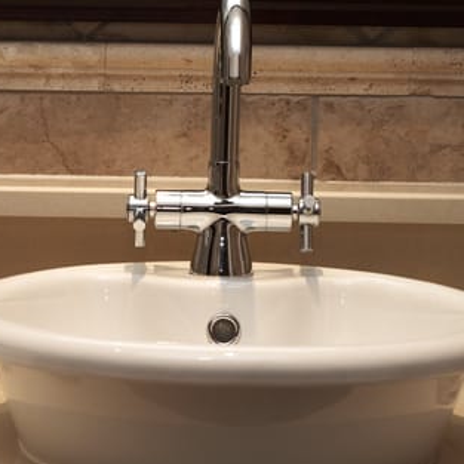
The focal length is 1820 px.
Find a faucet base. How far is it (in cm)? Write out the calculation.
Position in the image: (221, 251)
Opposite edges: (193, 255), (249, 248)
Size in the image = √((249 − 193)² + (255 − 248)²) = 56 px
Actual size ≈ 5.3 cm
Distance from the camera = focal length × actual size ÷ size in the image = 1820 × 5.3 ÷ 56 = 172.2 cm
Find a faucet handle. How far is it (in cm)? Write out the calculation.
Position in the image: (307, 212)
Opposite edges: (307, 251), (309, 171)
Size in the image = √((309 − 307)² + (251 − 171)²) = 80 px
Actual size ≈ 7.4 cm
Distance from the camera = focal length × actual size ÷ size in the image = 1820 × 7.4 ÷ 80 = 168.3 cm
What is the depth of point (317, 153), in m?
1.897
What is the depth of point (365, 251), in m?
1.871
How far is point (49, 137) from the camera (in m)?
1.902
